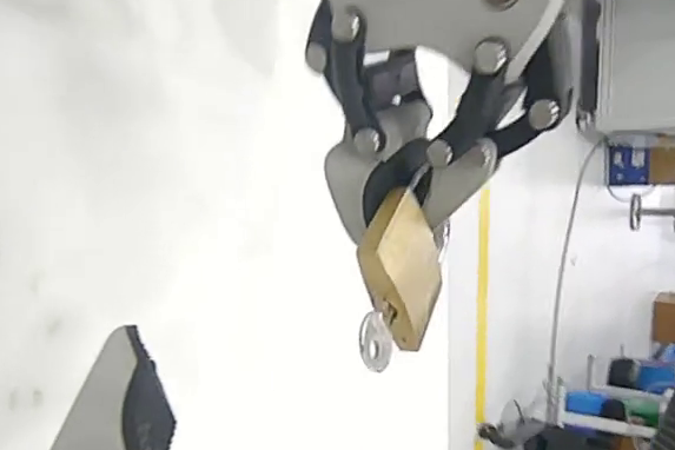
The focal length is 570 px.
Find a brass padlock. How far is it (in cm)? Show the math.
Pixel: (399, 255)
Endpoints: (381, 205), (424, 333)
Span in pixels = sqrt((424 - 381)^2 + (333 - 205)^2) = 135 px
Physical span: about 4.2 cm
Depth = focal length * physical span / span in pixels = 570 * 4.2 / 135 = 17.7 cm
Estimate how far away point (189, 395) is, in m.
0.30
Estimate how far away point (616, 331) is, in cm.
412.4
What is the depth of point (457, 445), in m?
2.18
